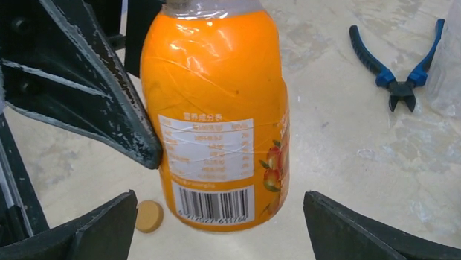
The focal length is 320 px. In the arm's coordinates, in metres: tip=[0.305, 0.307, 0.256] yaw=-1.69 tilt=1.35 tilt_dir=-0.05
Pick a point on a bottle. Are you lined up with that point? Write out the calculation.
Bottle: at (211, 74)
Where the gripper would land if lowered vertically: (219, 201)
Error right in the image ~ 0.015 m, after correcting for the viewing angle (in raw pixels, the point is left of the landing spot)
Error up in the image ~ 0.021 m
Image right, in the arm's axes = (cos(yaw), sin(yaw)) = (cos(-1.69), sin(-1.69)) = (-0.119, -0.993)
Image up, in the arm's axes = (-sin(yaw), cos(yaw)) = (0.993, -0.119)
Move = error right * image right + error up * image up = 0.015 * (-0.119, -0.993) + 0.021 * (0.993, -0.119) = (0.019, -0.017) m
Goal = tip + move = (0.305, 0.307) + (0.019, -0.017) = (0.324, 0.290) m
Distance to move = sqrt(0.019**2 + (-0.017)**2) = 0.025 m
Lined up (within 0.02 m)? 0.025 >= 0.02, so no
